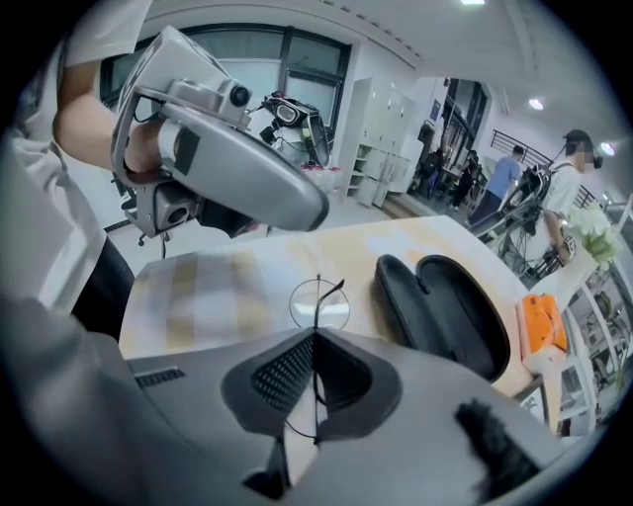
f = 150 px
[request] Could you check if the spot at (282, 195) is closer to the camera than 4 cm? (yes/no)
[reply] no
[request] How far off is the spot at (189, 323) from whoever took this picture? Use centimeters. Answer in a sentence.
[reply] The z-distance from the camera to the spot at (189, 323) is 10.9 cm.
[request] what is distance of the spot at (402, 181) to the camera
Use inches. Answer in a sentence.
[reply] The spot at (402, 181) has a depth from the camera of 90.5 in.
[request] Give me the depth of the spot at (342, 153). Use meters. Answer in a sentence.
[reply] The z-distance from the camera to the spot at (342, 153) is 2.025 m.
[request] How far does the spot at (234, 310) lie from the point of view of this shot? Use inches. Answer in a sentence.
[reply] Seen from the camera, the spot at (234, 310) lies at a depth of 5.1 in.
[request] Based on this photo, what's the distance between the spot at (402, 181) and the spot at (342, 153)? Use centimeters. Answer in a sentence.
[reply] The spot at (402, 181) and the spot at (342, 153) sit about 117.0 cm from each other.
